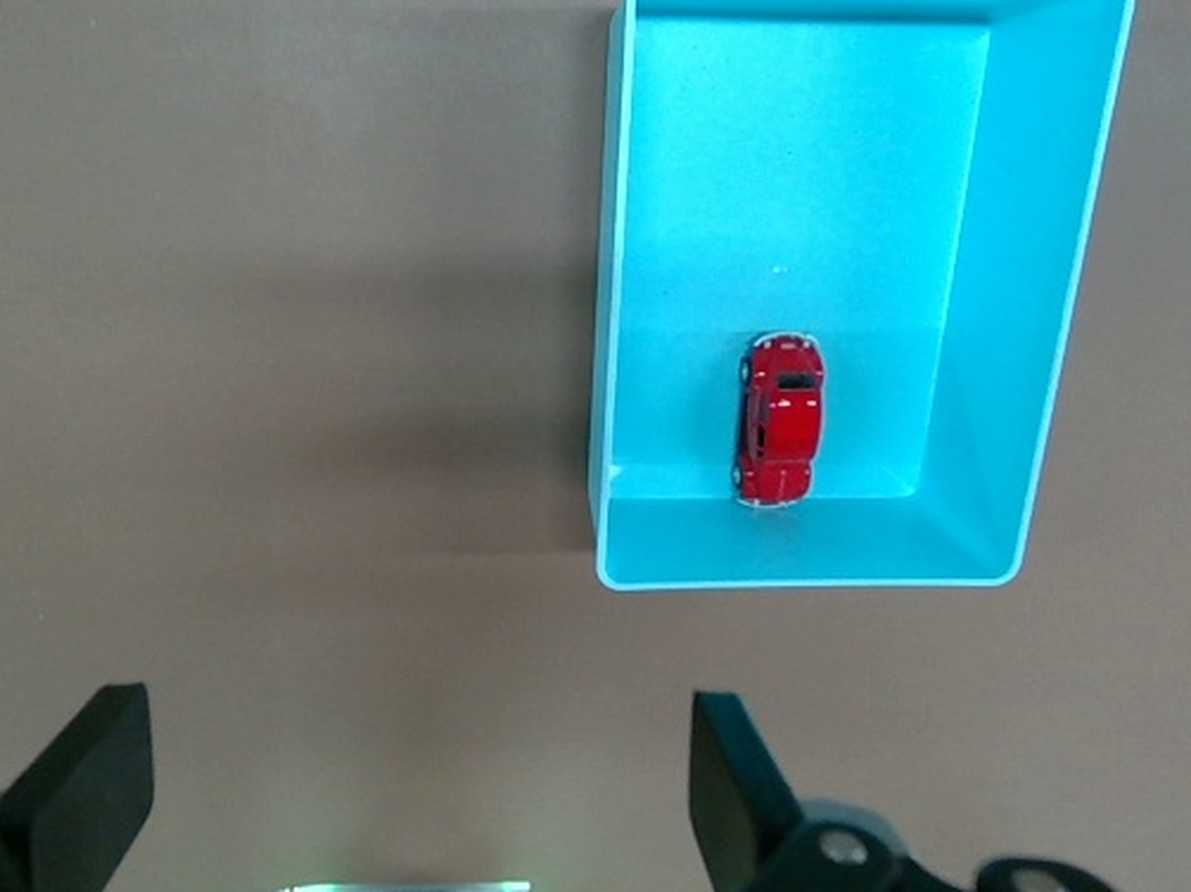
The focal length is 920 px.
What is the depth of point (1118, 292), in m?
0.572
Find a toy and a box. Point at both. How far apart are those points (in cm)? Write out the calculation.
Toy: pixel (781, 421), depth ≈ 54.8 cm
Box: pixel (608, 283), depth ≈ 48.6 cm
Gap in the image plane ≈ 13.5 cm
Depth gap = 54.8 - 48.6 = 6.2 cm
Distance = √(gap in the image plane² + depth gap²) = √(13.5² + 6.2²) = 14.9 cm
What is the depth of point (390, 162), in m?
0.533
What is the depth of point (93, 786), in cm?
12.7
